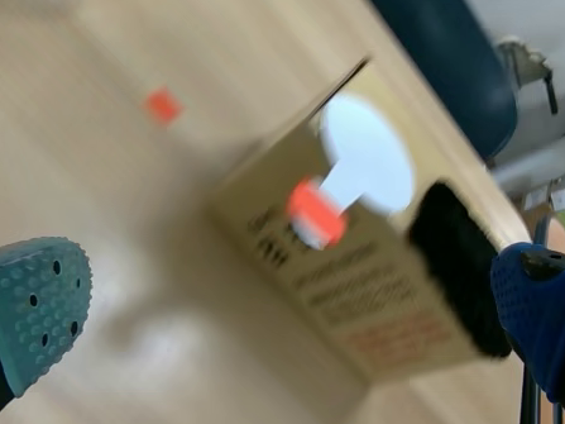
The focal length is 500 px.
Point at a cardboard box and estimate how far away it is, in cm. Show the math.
Pixel: (367, 291)
Edges: (285, 130), (476, 357)
Span in pixels = sqrt((476 - 285)^2 + (357 - 130)^2) = 297 px
Real span ≈ 16.9 cm
Depth = focal length * real span / span in pixels = 500 * 16.9 / 297 = 28.5 cm
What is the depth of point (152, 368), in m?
0.249
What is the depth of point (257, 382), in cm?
29.1
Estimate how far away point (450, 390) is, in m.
0.428
